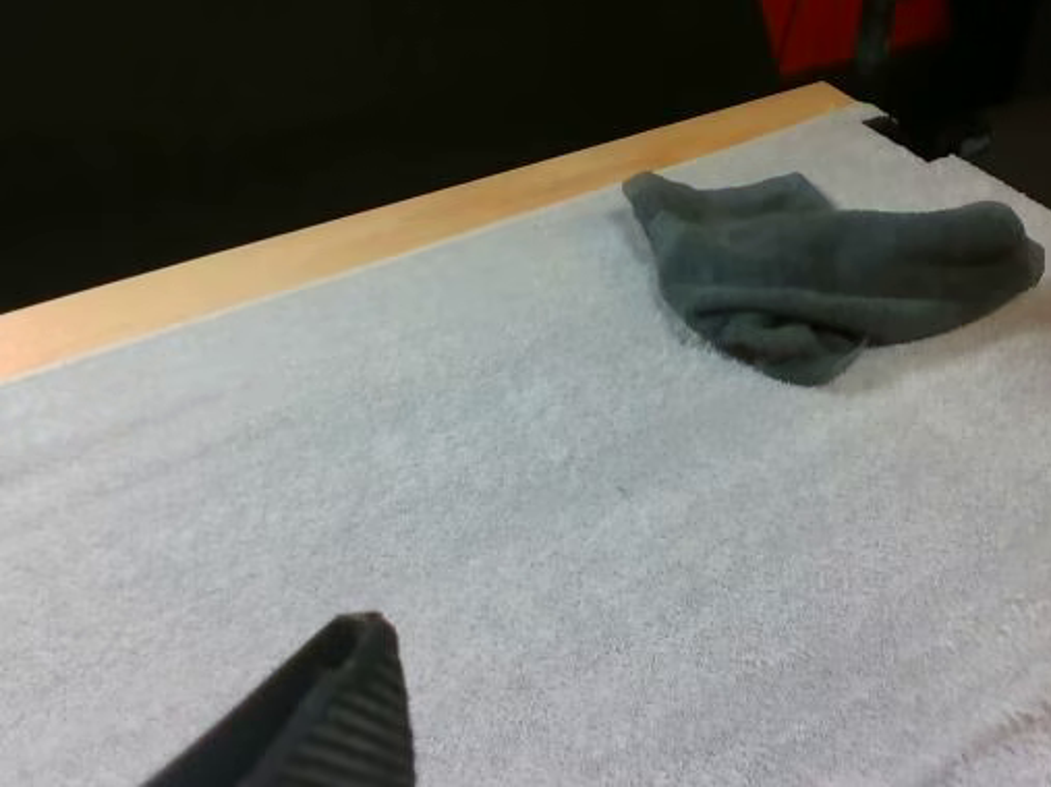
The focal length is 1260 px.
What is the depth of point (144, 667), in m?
0.469
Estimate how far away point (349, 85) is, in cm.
97.0
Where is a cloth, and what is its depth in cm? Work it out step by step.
Pixel: (790, 280)
Edges: (660, 279), (1037, 279)
Apparent span = 1037 - 660 = 377 px
Physical span ≈ 20.5 cm
Depth = focal length × physical span / apparent span = 1260 × 20.5 / 377 = 68.5 cm
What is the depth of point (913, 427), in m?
0.599
